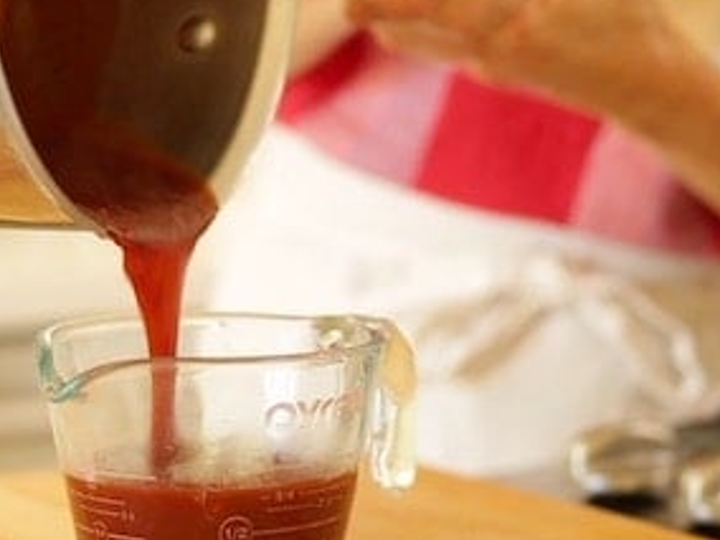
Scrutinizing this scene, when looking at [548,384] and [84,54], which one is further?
[548,384]

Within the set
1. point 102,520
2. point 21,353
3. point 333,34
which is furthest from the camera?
point 21,353

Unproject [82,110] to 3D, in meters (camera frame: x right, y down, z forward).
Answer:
(-0.10, -0.06, 0.96)

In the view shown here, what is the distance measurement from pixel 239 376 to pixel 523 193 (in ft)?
1.79

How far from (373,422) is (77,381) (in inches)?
5.0

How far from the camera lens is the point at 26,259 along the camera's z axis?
212 cm

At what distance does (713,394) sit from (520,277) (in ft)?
0.45

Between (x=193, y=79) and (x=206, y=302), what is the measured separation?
1200 millimetres

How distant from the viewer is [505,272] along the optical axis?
1483 mm

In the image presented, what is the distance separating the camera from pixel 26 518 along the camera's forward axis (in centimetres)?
111

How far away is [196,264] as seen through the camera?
2272 mm

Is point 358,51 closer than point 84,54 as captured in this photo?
No

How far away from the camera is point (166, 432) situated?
3.11ft

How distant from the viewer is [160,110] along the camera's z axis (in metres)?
1.01

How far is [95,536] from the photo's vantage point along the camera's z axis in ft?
3.12

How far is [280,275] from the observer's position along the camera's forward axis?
62.0 inches

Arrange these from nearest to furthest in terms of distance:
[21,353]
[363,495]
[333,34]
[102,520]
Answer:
1. [102,520]
2. [363,495]
3. [333,34]
4. [21,353]

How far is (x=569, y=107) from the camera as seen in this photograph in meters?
1.41

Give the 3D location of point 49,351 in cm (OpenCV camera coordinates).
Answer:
(-12, 3, 99)

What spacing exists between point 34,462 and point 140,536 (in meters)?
1.11

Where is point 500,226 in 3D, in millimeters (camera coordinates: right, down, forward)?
(78, -24, 1484)

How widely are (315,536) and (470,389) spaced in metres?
0.54

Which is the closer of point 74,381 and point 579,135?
point 74,381
